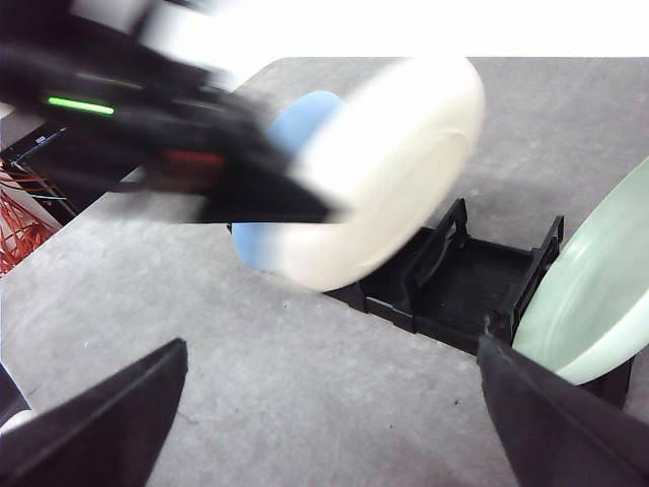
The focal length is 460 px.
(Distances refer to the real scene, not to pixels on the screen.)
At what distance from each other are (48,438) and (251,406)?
381 millimetres

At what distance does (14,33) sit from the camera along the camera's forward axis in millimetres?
171

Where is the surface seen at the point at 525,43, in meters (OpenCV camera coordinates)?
(0.289, -0.299, 0.693)

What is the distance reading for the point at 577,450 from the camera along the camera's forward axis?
0.271 ft

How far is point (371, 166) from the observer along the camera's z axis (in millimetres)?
255

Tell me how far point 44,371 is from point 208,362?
250 mm

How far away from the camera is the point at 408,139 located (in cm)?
26.6

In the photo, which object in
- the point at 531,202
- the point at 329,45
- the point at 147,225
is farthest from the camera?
the point at 329,45

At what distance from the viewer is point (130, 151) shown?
7.65 inches

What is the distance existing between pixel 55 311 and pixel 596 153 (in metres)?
0.736

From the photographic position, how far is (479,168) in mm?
562

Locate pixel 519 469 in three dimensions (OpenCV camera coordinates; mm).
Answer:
(42, 51, 104)

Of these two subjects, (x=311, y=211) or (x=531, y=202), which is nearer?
(x=311, y=211)

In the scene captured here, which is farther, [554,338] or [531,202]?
[531,202]

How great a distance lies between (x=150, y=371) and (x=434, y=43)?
818 mm

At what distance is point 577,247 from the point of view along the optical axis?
37.9 cm

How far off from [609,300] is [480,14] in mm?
553

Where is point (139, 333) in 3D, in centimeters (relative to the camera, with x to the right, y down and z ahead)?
(-23.9, 11.2, 56.8)

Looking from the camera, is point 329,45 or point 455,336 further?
point 329,45

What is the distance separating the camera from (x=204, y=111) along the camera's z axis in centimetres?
20.2

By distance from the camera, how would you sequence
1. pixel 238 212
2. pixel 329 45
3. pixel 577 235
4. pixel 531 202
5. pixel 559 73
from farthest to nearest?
pixel 329 45, pixel 559 73, pixel 531 202, pixel 577 235, pixel 238 212

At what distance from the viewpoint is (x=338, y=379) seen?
423 mm

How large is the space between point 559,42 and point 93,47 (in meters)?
0.668
